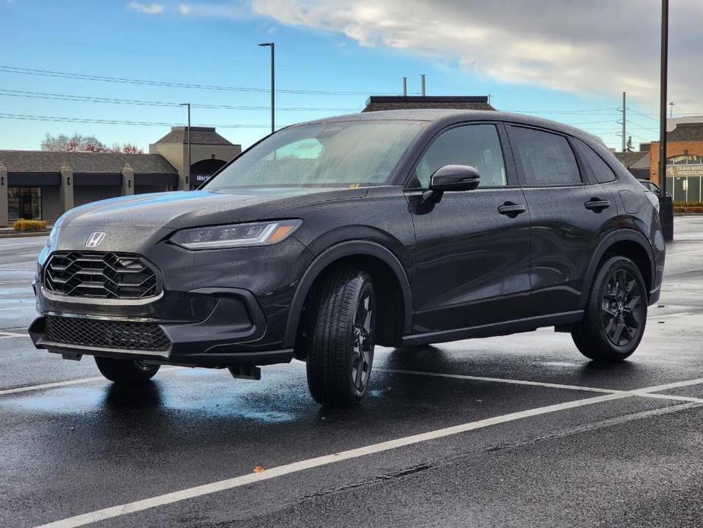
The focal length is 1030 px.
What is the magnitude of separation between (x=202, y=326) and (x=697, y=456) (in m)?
2.74

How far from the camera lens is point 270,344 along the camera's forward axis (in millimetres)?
5938

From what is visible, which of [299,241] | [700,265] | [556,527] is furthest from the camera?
[700,265]

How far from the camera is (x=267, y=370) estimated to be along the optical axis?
8.26 metres

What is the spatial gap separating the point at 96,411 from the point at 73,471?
58.0 inches

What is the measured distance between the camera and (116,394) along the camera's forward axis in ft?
23.7

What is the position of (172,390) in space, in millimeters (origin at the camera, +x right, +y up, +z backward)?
(-1278, -905, -7367)

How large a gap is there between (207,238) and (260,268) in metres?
0.34

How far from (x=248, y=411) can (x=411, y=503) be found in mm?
2306

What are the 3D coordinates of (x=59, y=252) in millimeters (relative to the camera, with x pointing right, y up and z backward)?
(-1745, 66, -6156)

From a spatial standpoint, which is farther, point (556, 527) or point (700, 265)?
point (700, 265)

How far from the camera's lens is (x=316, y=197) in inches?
247

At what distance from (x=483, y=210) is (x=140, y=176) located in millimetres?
74363

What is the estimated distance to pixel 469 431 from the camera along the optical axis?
19.4ft

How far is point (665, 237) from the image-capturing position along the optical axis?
91.0 feet

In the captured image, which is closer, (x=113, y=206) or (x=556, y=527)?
(x=556, y=527)

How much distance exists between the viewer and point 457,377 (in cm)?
783

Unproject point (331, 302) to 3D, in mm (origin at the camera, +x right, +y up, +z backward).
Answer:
(-119, -231, -6199)

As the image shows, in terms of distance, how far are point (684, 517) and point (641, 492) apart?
380 millimetres

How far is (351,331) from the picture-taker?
20.3 ft

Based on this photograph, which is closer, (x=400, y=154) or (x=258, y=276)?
(x=258, y=276)

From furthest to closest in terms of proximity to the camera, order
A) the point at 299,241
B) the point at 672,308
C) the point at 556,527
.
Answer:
the point at 672,308 → the point at 299,241 → the point at 556,527

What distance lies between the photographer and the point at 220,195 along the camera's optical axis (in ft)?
21.4
